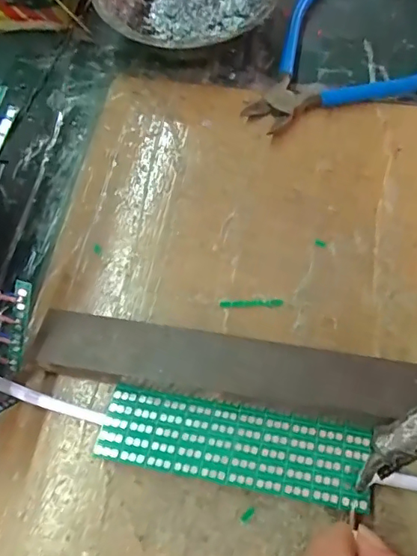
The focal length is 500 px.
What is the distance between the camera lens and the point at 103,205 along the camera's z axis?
12.02 inches

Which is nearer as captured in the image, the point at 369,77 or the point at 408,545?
the point at 408,545

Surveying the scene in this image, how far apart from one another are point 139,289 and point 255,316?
67mm

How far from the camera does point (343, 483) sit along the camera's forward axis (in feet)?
0.757

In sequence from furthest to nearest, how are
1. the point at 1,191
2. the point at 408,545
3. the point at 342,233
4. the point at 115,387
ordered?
the point at 1,191
the point at 342,233
the point at 115,387
the point at 408,545

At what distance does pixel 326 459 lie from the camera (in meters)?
0.237

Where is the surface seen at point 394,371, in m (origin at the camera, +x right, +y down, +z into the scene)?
(0.091, 0.046, 0.242)

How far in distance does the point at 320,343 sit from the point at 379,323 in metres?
0.034

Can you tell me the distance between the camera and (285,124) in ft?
1.052

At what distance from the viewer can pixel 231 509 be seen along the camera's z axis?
0.238 m

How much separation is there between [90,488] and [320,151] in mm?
232

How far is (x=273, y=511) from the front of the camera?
0.236m

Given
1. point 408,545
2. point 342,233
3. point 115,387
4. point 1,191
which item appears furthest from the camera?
point 1,191

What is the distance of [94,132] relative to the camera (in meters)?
0.336

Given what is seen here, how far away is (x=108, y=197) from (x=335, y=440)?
190 mm

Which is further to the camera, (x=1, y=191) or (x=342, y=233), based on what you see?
(x=1, y=191)

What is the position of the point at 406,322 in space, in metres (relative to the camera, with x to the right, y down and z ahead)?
(0.107, 0.024, 0.267)

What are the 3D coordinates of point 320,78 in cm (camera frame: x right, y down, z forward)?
(7.8, -13.9, 34.1)

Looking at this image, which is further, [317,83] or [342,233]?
[317,83]

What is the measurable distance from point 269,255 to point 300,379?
0.257 feet

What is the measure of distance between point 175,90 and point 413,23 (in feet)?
0.595

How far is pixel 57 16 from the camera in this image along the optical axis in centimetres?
36.3

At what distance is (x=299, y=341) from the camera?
0.267m
